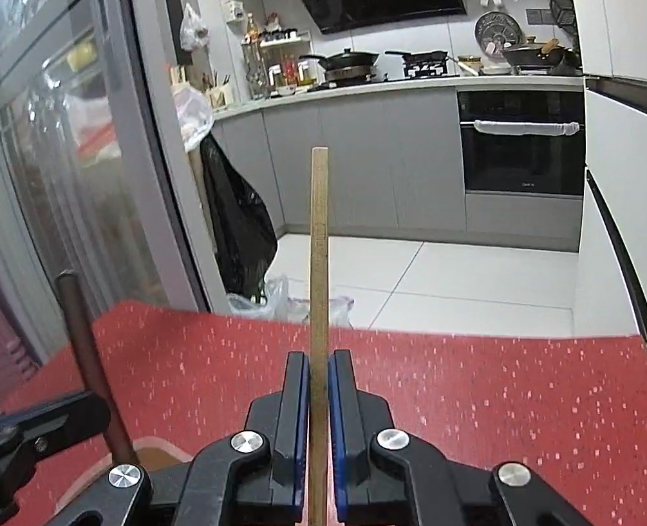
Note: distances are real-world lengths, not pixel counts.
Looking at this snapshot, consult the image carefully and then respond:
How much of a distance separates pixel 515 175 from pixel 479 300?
57.6 centimetres

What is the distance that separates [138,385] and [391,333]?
0.295m

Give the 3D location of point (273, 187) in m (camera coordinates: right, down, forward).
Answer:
(-0.277, -0.420, 2.161)

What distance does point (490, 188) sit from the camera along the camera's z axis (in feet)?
5.268

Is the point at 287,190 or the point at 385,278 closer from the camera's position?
the point at 385,278

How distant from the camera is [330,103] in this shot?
5.865ft

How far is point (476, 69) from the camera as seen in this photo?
5.650 ft

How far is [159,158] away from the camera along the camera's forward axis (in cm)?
47.2

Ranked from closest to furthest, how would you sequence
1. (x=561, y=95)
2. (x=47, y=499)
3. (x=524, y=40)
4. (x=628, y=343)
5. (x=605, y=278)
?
(x=47, y=499) < (x=628, y=343) < (x=605, y=278) < (x=561, y=95) < (x=524, y=40)

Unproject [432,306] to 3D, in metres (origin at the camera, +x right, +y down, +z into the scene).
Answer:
(0.402, 0.160, 1.419)

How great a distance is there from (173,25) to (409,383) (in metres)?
2.352

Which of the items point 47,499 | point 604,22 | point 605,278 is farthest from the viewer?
point 605,278

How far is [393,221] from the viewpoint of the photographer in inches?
75.81

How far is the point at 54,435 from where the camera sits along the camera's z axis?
107mm

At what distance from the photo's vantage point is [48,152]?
626 millimetres

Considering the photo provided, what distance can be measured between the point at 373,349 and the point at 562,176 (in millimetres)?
1456

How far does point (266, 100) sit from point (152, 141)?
171.1 centimetres

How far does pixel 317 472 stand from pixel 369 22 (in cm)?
229.8

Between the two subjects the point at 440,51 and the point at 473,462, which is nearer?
the point at 473,462

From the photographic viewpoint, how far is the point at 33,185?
79.6 centimetres

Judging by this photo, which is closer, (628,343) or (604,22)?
(628,343)

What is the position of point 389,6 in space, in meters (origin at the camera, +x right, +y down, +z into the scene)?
(0.366, -1.389, 1.813)

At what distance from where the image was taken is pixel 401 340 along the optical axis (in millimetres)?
415
